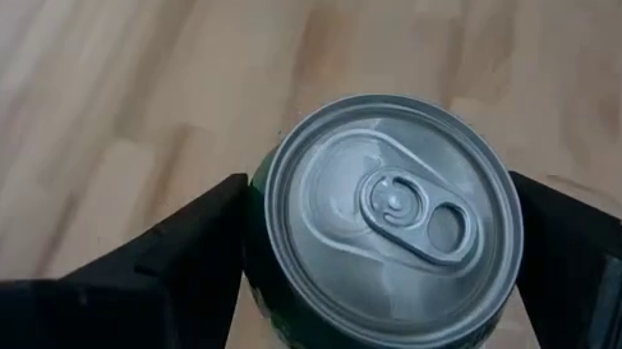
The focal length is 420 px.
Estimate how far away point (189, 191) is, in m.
0.33
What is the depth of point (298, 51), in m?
0.37
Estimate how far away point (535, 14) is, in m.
0.39
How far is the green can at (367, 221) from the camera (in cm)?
8.9
